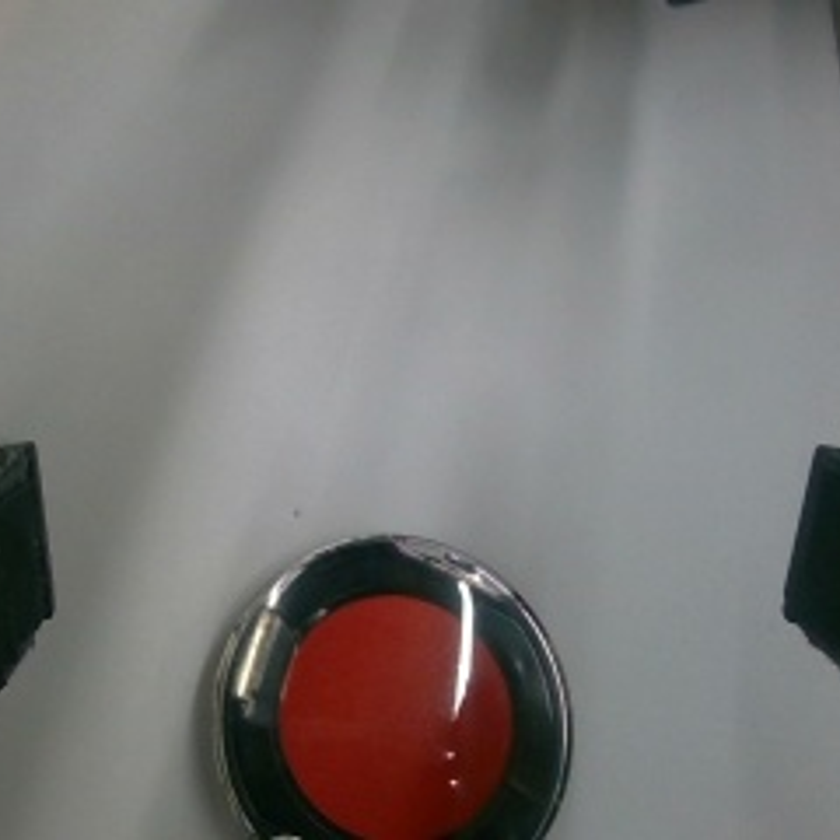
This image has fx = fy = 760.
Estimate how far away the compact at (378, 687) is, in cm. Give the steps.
Real size ≈ 6.1 cm
Opposite edges: (218, 687), (565, 687)
Apparent size = 565 − 218 = 347 px
Distance from the camera = focal length × real size / apparent size = 760 × 6.1 / 347 = 13.4 cm
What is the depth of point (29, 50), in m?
0.204
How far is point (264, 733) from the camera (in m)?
0.126
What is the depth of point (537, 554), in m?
0.154
